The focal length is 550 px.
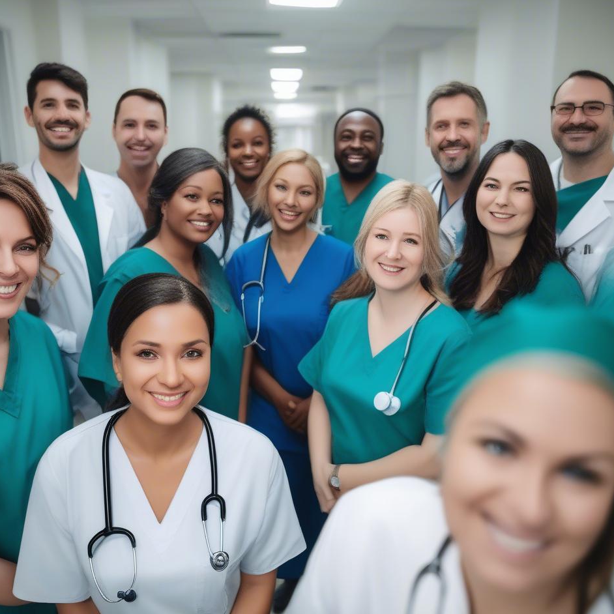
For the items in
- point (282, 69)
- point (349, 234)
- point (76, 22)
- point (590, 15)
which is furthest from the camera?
point (282, 69)

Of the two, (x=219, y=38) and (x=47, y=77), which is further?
(x=219, y=38)

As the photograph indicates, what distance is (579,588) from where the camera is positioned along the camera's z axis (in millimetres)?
538

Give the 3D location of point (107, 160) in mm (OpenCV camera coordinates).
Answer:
(-1742, -1283, 4763)

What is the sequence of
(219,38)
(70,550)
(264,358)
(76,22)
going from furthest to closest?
(219,38) → (76,22) → (264,358) → (70,550)

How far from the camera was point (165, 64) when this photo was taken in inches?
252

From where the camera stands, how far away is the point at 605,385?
43 centimetres

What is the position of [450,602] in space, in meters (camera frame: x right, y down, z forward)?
(0.16, 0.33, 0.61)

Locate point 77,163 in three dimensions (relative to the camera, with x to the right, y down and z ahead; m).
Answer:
(-0.90, -0.56, 2.15)

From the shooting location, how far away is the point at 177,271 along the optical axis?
160cm

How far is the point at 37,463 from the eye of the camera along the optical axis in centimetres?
116

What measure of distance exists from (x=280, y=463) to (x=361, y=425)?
31cm

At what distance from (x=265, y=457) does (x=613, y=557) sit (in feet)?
2.23

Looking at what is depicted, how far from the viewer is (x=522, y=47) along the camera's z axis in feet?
11.9

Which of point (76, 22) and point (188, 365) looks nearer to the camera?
point (188, 365)

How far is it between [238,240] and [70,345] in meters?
0.89

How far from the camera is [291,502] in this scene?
43.3 inches

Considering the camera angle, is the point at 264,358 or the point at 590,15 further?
the point at 590,15

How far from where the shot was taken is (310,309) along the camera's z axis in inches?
67.7

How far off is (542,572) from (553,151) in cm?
330

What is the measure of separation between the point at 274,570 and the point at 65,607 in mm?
390

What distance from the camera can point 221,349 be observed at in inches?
60.2

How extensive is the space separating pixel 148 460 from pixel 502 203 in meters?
1.08
